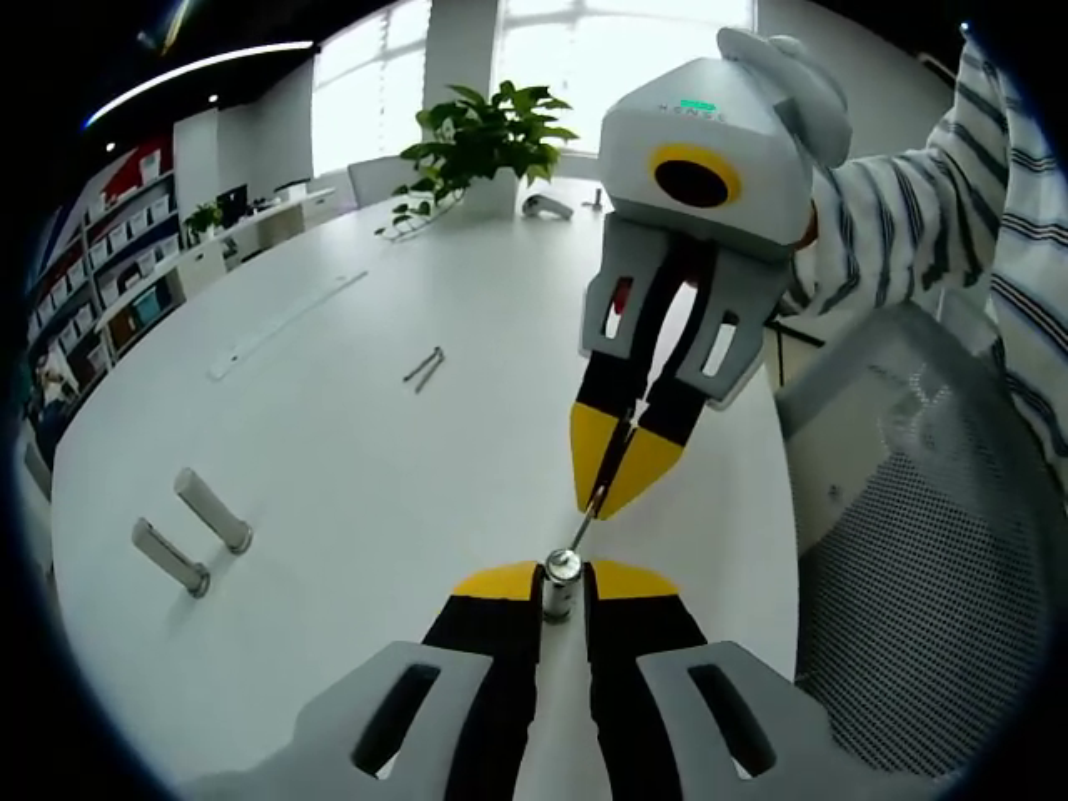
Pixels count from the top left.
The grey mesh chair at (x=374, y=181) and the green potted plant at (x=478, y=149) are 96 cm apart.
